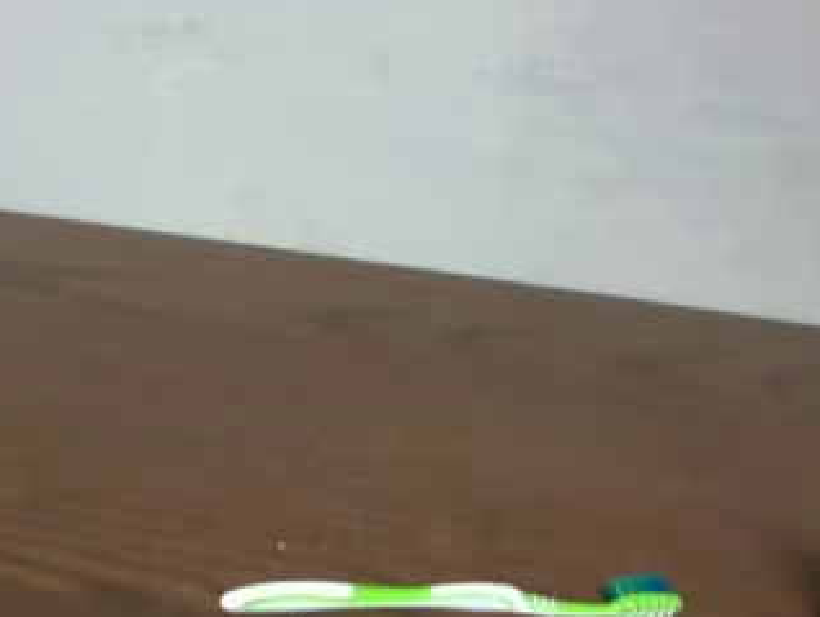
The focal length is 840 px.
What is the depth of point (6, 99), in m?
0.559
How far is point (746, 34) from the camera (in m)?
0.519
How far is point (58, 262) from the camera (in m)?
0.546
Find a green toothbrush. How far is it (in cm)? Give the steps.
Pixel: (638, 597)
Endpoints: (223, 598), (679, 598)
Size in the image = 679 - 223 = 456 px
True size ~ 18.8 cm
Depth = focal length * true size / size in the image = 840 * 18.8 / 456 = 34.6 cm
